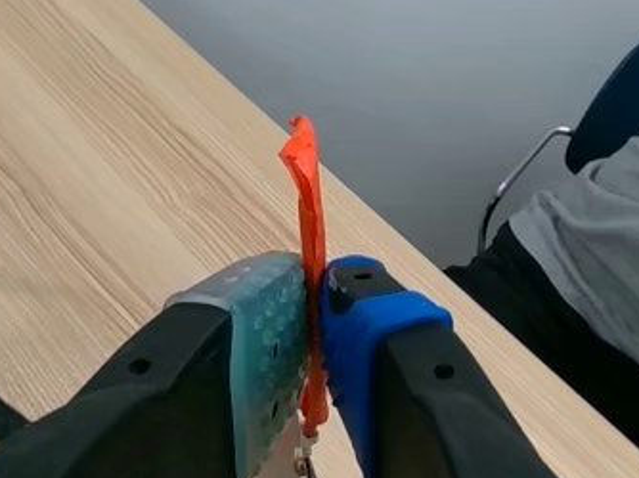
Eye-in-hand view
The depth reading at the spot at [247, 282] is 11 centimetres.
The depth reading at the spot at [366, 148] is 107 centimetres.
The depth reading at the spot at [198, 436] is 10 centimetres.
